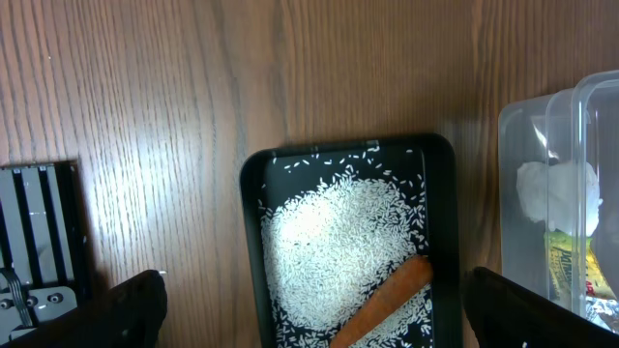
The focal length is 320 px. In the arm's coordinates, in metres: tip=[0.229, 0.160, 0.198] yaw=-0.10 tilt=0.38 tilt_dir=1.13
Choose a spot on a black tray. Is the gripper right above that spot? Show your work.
Black tray: pixel (430, 158)
Going straight down, the gripper lands at: (282, 187)
Gap right in the picture ~ 0.143 m
Gap up in the picture ~ 0.030 m
Picture right, in the arm's axes = (cos(yaw), sin(yaw)) = (cos(-0.10), sin(-0.10)) = (0.995, -0.100)
Picture up, in the arm's axes = (-sin(yaw), cos(yaw)) = (0.100, 0.995)
Move = gap right * picture right + gap up * picture up = 0.143 * (0.995, -0.100) + 0.030 * (0.100, 0.995) = (0.145, 0.016) m
Goal = tip + move = (0.229, 0.160) + (0.145, 0.016) = (0.374, 0.176) m
Distance to move = sqrt(0.145**2 + 0.016**2) = 0.146 m
Lined up (within 0.02 m)? 0.146 >= 0.02, so no
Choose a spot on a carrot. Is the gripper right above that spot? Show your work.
Carrot: pixel (411, 275)
Going straight down, the gripper lands at: (282, 187)
Gap right in the picture ~ 0.123 m
Gap up in the picture ~ -0.082 m
Picture right, in the arm's axes = (cos(yaw), sin(yaw)) = (cos(-0.10), sin(-0.10)) = (0.995, -0.100)
Picture up, in the arm's axes = (-sin(yaw), cos(yaw)) = (0.100, 0.995)
Move = gap right * picture right + gap up * picture up = 0.123 * (0.995, -0.100) + (-0.082) * (0.100, 0.995) = (0.114, -0.094) m
Goal = tip + move = (0.229, 0.160) + (0.114, -0.094) = (0.343, 0.066) m
Distance to move = sqrt(0.114**2 + (-0.094)**2) = 0.148 m
Lined up (within 0.02 m)? 0.148 >= 0.02, so no
